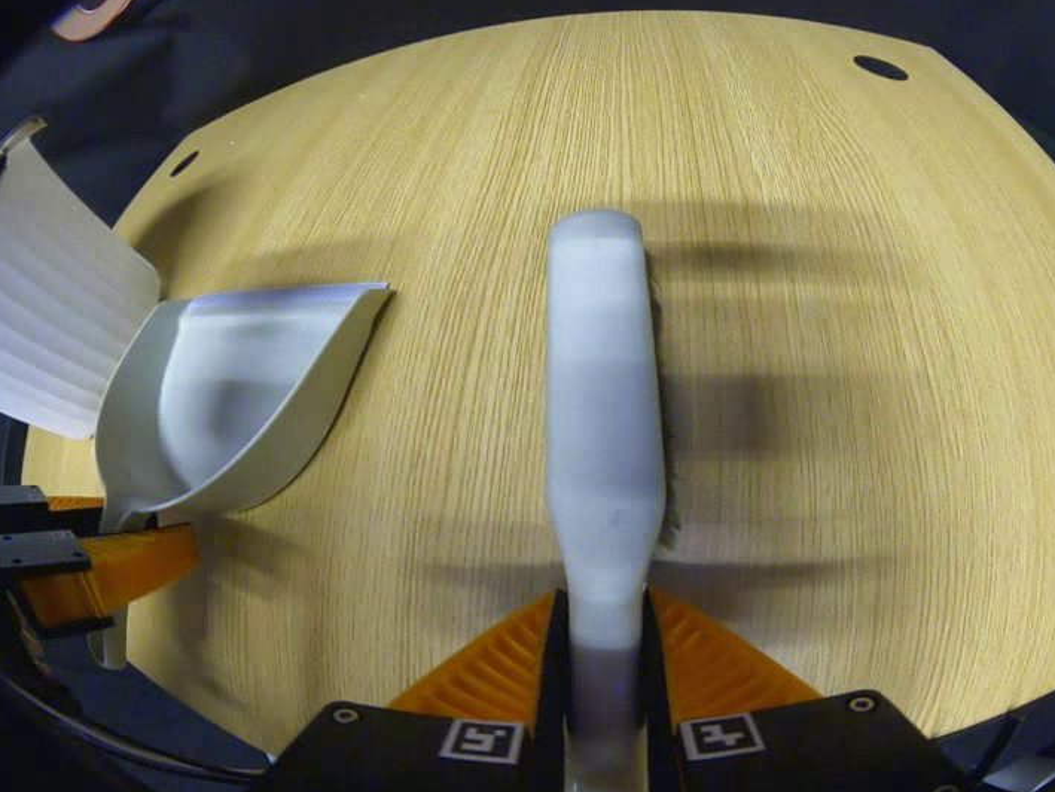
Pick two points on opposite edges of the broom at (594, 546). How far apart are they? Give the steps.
Real size ≈ 2.5 cm
Opposite edges: (558, 547), (655, 545)
Size in pixels = √((655 - 558)² + (547 - 545)²) = 97 px
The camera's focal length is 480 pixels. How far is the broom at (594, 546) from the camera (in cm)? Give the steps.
Distance from the camera = focal length · real size / size in pixels = 480 · 2.5 / 97 = 12.4 cm
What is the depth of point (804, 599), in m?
0.144
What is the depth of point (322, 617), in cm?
16.1
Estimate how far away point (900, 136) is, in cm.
21.9
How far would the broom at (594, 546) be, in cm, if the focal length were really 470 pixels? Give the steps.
Distance from the camera = focal length · real size / size in pixels = 470 · 2.5 / 97 = 12.1 cm
